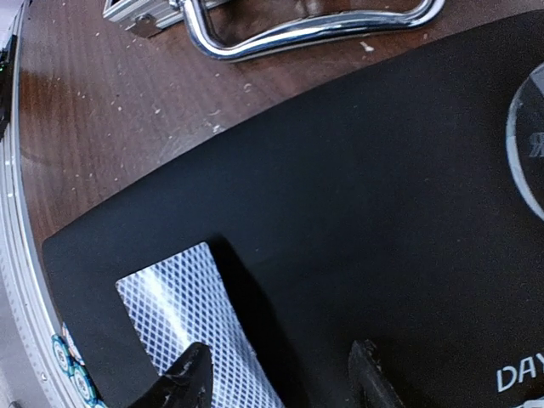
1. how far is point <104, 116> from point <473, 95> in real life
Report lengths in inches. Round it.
About 7 inches
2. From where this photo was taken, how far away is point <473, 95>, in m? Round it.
About 0.08 meters
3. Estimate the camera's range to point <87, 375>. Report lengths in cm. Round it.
About 16 centimeters
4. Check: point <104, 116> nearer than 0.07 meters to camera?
No
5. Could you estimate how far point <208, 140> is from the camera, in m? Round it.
About 0.11 meters
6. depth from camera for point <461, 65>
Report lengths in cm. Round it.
About 8 centimeters
